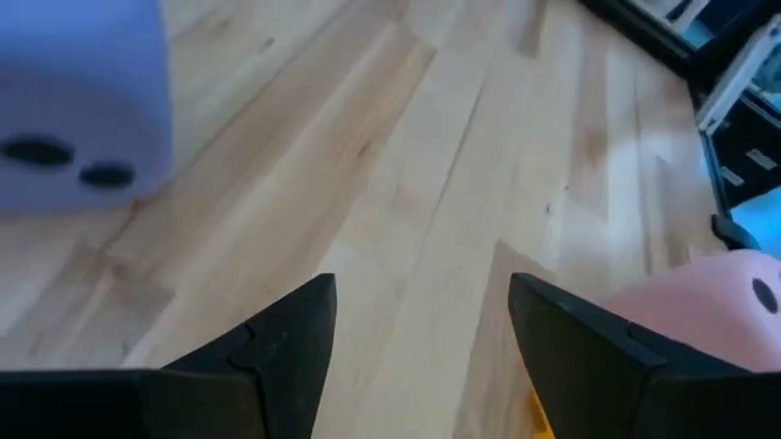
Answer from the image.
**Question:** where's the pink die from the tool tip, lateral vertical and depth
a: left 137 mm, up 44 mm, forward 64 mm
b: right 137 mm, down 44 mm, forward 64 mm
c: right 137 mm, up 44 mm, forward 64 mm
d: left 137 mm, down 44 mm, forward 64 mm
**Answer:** b

